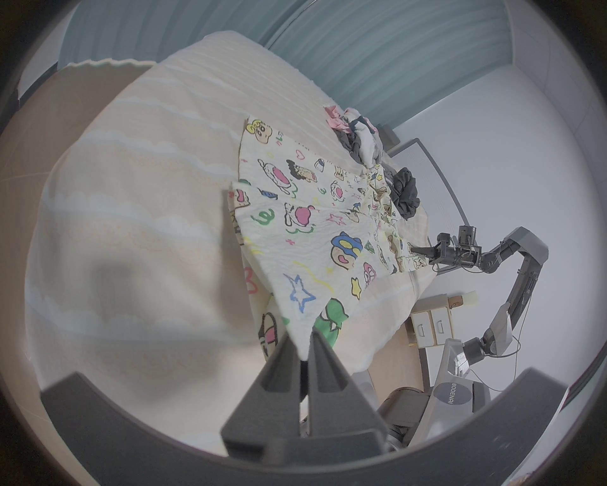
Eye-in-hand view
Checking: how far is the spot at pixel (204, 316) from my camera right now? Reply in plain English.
The spot at pixel (204, 316) has a depth from the camera of 9.5 cm.
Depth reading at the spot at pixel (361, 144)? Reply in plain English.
The spot at pixel (361, 144) sits 53.0 cm from the camera.
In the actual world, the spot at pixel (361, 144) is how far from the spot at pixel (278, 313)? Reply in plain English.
distance from the spot at pixel (361, 144) to the spot at pixel (278, 313) is roughly 64.3 cm
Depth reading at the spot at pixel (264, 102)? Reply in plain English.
The camera is separated from the spot at pixel (264, 102) by 28.4 cm.
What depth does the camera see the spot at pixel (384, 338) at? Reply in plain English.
In this image, the depth of the spot at pixel (384, 338) is roughly 25.4 cm.
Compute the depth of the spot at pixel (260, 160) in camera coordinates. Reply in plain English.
The spot at pixel (260, 160) has a depth from the camera of 19.9 cm.
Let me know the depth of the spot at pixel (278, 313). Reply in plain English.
The spot at pixel (278, 313) lies at roughly 8.4 cm from the camera.
